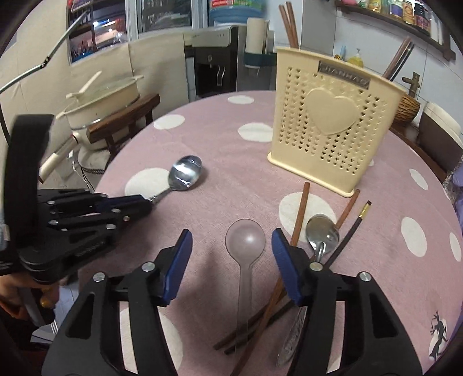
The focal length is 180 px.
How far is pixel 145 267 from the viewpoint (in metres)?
0.073

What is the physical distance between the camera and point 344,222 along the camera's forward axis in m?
0.173

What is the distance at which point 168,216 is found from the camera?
18.3 centimetres

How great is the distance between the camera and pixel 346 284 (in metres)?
0.065

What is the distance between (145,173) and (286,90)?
21.1 centimetres

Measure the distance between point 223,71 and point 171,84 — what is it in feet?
1.069

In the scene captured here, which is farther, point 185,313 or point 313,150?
point 313,150

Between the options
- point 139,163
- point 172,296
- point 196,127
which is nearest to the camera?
point 172,296

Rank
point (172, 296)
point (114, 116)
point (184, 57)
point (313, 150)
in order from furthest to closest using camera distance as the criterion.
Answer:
1. point (184, 57)
2. point (114, 116)
3. point (313, 150)
4. point (172, 296)

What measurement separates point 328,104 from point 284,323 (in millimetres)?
205

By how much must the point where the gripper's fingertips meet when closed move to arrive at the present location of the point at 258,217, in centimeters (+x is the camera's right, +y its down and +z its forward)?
(2.6, -0.5, 5.3)

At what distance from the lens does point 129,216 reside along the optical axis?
0.474ft

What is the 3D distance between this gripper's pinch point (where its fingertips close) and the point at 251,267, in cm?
4.0

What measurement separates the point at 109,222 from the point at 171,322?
9.5 cm

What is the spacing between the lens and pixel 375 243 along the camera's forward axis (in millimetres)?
149

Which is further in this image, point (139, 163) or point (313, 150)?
point (139, 163)

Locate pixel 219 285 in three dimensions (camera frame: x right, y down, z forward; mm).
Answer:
(-11, 83, 133)

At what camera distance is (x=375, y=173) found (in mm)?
235

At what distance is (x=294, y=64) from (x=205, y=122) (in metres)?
0.227

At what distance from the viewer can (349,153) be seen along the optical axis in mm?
168

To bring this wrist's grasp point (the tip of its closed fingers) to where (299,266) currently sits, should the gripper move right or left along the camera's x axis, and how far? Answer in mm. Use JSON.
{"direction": "right", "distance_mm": 33}

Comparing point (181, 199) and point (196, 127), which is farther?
point (196, 127)

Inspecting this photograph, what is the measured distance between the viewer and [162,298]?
0.202 feet

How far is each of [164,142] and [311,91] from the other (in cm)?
24.0

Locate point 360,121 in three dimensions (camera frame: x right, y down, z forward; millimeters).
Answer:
(131, -66, 136)

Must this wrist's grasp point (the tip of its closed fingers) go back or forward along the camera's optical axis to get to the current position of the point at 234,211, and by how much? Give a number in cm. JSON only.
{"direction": "forward", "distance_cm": 5.9}

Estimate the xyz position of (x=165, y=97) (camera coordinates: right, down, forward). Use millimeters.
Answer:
(-368, -495, 848)
